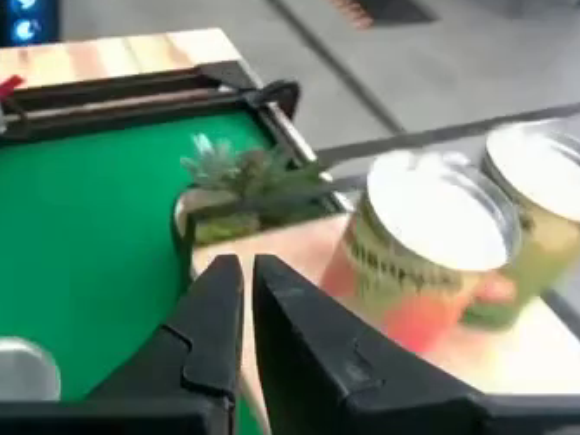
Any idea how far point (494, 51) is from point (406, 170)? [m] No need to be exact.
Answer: Just about 2.49m.
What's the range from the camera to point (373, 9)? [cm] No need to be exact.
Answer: It's about 261cm away.
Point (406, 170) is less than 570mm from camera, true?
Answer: Yep.
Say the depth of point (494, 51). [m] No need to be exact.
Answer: Its depth is about 2.52m.
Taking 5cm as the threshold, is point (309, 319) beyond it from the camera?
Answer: Yep.
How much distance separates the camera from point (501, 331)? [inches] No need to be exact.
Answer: That's 14in.
